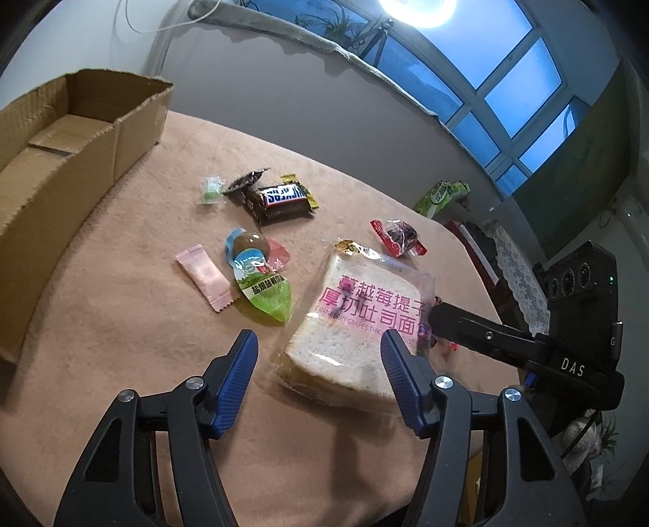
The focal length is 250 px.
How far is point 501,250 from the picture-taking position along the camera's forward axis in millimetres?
1068

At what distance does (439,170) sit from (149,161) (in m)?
0.977

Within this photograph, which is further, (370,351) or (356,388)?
(370,351)

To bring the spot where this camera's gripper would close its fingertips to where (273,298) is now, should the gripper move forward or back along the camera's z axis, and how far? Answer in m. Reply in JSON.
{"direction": "forward", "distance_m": 0.025}

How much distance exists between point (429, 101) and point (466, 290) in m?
1.532

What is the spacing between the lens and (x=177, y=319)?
125 mm

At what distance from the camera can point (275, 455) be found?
4.23 inches

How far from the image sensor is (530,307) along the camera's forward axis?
2.886 ft

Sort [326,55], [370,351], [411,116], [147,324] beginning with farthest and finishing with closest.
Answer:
1. [411,116]
2. [326,55]
3. [370,351]
4. [147,324]

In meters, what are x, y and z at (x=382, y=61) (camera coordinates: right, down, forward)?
(0.365, -1.219, 1.042)

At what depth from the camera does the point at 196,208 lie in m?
0.179

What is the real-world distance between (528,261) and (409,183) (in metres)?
0.942

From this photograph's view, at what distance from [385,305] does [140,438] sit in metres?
0.151

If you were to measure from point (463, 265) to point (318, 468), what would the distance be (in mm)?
450

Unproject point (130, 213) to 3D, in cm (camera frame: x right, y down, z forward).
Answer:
(-13.9, -4.1, 14.0)

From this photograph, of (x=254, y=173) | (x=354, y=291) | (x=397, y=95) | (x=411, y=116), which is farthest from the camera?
(x=411, y=116)

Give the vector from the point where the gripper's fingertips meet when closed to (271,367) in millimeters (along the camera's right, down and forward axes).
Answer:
(-29, 24, 10)

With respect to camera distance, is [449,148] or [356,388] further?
[449,148]

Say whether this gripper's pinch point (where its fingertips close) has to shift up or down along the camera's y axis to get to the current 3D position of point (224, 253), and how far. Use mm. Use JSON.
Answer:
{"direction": "up", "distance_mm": 46}

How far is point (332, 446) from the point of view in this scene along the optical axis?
0.126 meters

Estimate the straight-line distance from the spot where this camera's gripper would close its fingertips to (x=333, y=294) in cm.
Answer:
3.4

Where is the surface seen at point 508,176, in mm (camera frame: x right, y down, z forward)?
(1711, -850, 1679)

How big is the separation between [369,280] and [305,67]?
660mm

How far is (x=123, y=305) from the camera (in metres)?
0.108

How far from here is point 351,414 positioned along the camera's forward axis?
148mm

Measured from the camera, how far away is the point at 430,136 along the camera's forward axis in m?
0.733

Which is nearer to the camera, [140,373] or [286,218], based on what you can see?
[140,373]
